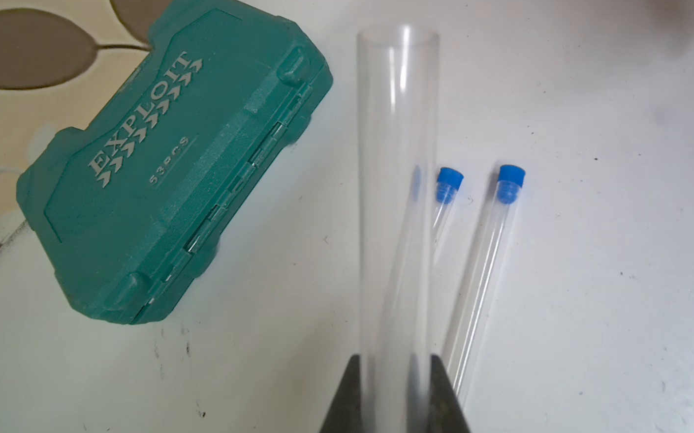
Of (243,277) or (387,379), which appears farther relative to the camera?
(243,277)

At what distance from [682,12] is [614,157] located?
11.2 centimetres

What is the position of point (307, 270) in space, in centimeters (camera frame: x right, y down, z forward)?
(-2.5, 3.4, 24.4)

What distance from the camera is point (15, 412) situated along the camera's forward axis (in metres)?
0.320

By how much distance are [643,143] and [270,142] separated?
0.248m

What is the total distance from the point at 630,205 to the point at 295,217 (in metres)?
0.221

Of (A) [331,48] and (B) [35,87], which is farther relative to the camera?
(B) [35,87]

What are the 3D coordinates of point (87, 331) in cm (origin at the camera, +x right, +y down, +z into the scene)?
(-20.8, 8.6, 31.4)

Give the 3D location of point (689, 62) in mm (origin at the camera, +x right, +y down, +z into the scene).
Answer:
(216, -90, 171)

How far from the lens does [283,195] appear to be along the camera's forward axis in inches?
10.72

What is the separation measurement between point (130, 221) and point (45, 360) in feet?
0.544

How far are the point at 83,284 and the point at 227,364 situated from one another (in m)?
0.104

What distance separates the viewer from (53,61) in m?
0.367

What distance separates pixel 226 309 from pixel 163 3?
341mm

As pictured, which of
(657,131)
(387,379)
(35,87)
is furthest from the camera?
(35,87)

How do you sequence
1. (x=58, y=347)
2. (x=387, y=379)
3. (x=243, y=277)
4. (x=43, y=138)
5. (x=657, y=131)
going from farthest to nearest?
(x=43, y=138) → (x=58, y=347) → (x=243, y=277) → (x=657, y=131) → (x=387, y=379)

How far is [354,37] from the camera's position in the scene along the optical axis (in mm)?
292

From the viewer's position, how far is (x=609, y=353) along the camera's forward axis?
15.7 cm

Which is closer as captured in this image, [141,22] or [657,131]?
[657,131]

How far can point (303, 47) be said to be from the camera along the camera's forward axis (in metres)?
0.242

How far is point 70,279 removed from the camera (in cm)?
25.4

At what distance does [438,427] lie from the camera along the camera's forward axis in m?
0.064

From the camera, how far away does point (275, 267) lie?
0.256 metres
